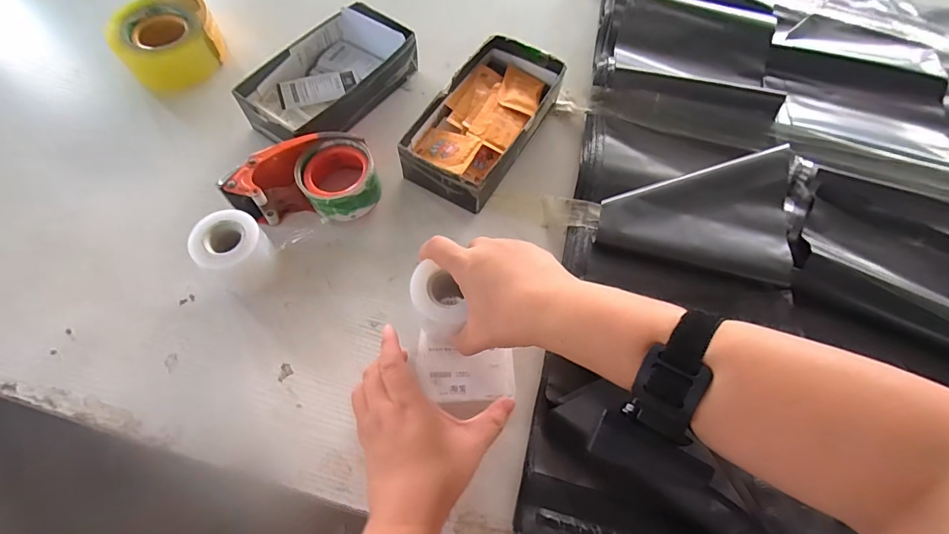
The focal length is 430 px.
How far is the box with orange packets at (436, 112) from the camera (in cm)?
52.2
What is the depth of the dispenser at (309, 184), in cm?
47.0
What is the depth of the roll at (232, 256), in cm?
42.2
